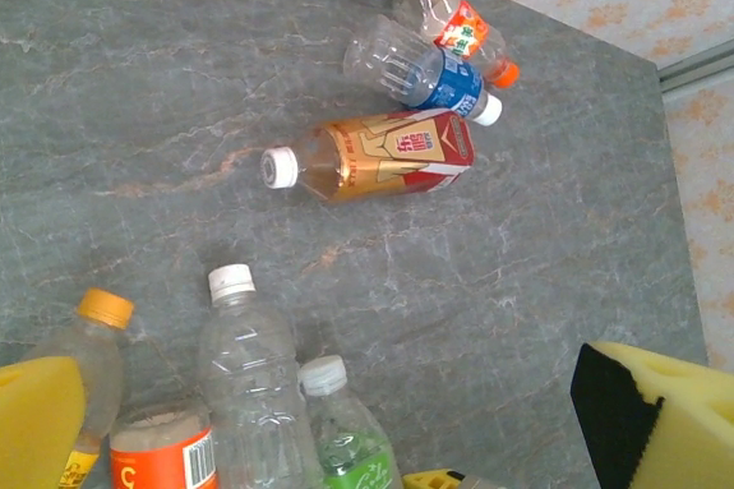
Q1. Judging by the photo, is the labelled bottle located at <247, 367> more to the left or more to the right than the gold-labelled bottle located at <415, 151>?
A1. left

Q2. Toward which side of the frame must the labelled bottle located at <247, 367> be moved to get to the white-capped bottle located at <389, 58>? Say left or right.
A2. right

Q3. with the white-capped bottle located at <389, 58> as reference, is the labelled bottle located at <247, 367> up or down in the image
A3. down

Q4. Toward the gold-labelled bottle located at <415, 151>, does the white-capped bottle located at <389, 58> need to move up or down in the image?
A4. down

